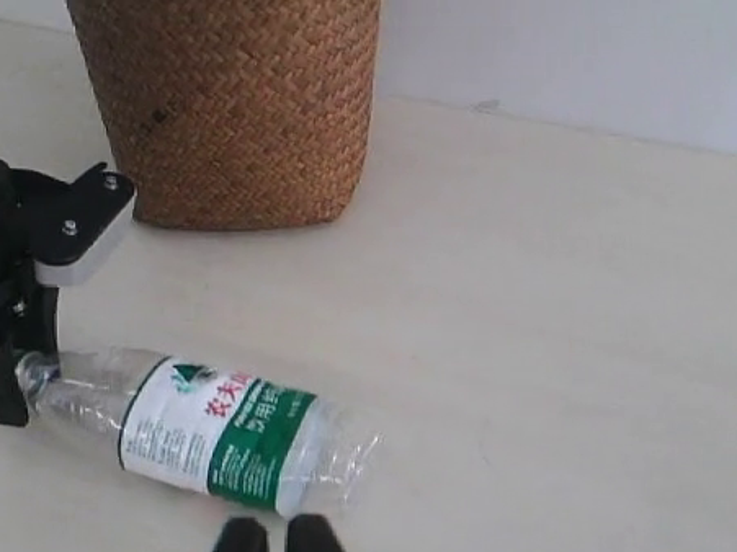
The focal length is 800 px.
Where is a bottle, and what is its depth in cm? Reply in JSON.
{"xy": [254, 441], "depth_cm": 40.5}
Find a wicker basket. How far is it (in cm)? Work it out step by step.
Pixel: (236, 102)
Opposite edges: (103, 115), (370, 115)
Apparent size = 370 − 103 = 267 px
True size ≈ 18.6 cm
Depth = focal length × true size / apparent size = 800 × 18.6 / 267 = 55.7 cm
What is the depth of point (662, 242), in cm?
55.3
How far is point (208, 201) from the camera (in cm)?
57.1
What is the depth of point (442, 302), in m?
0.529
